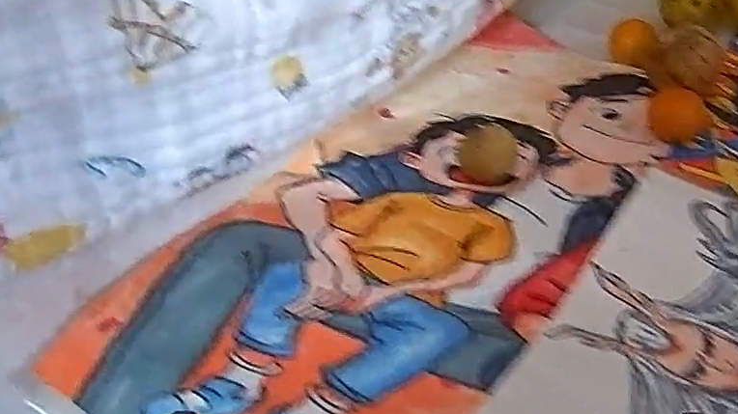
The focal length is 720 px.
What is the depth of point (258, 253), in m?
0.284
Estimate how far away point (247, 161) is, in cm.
27.5
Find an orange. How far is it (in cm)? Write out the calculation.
Position in the image: (675, 113)
Edge pixels: (664, 88), (691, 141)
Apparent size = √((691 − 664)² + (141 − 88)²) = 59 px
Real size ≈ 3.1 cm
Distance = focal length × real size ÷ apparent size = 720 × 3.1 ÷ 59 = 37.8 cm
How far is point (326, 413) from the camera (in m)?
0.219
